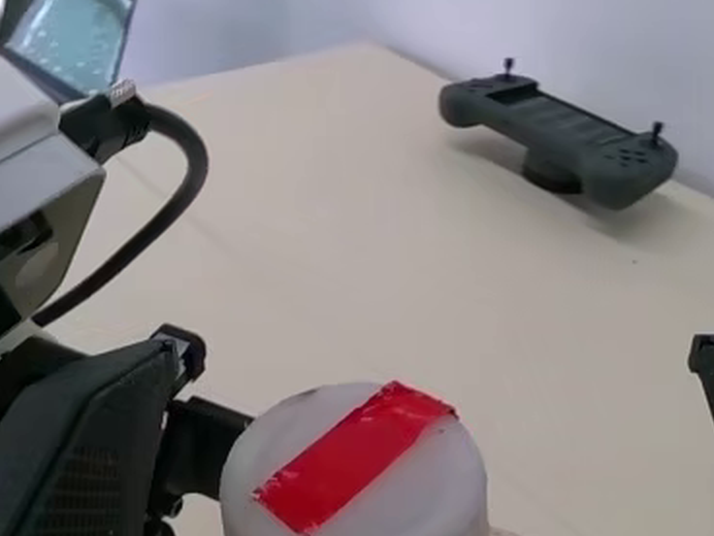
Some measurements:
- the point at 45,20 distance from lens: 107.3 centimetres
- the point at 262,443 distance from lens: 11.3 centimetres
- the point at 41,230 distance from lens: 13.4 centimetres
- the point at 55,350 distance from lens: 16.5 centimetres
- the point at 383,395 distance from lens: 11.8 centimetres
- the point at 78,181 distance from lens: 13.5 centimetres
